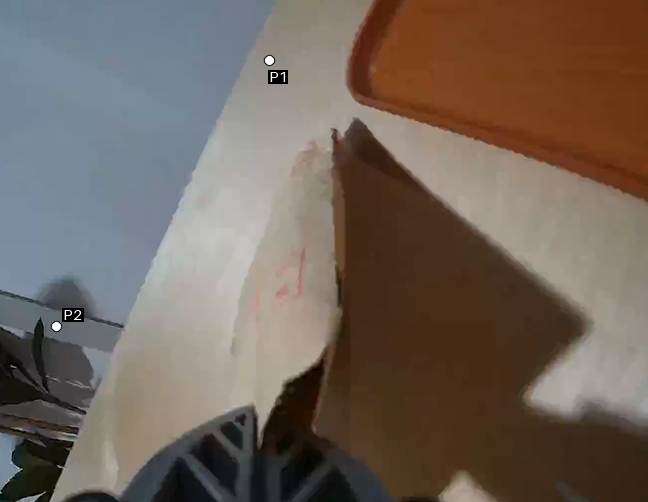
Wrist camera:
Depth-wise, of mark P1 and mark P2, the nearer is mark P1.
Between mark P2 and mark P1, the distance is 139.8 cm.
